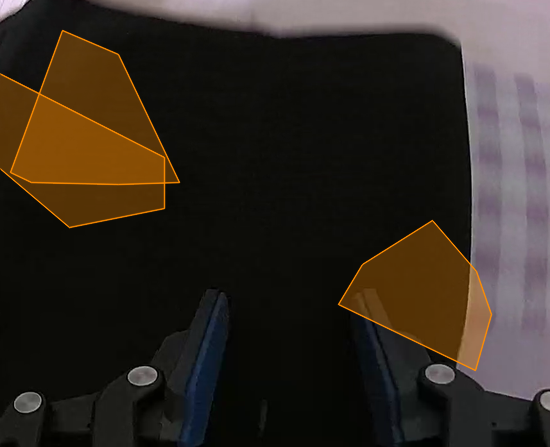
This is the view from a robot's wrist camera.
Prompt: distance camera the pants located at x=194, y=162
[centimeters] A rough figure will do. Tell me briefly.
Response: It's about 15 cm away.

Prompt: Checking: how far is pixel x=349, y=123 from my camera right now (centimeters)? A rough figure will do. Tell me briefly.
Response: It's 15 cm away.

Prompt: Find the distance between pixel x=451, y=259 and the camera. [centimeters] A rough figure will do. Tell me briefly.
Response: That's 13 cm.

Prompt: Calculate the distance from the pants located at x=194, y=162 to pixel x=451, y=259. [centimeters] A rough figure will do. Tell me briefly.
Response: Roughly 10 cm in a straight line.

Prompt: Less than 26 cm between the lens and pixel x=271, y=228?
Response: yep

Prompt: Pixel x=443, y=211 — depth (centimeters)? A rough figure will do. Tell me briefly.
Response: 14 cm or so.

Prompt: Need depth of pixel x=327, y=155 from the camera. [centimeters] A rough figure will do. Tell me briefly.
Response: It's 15 cm away.

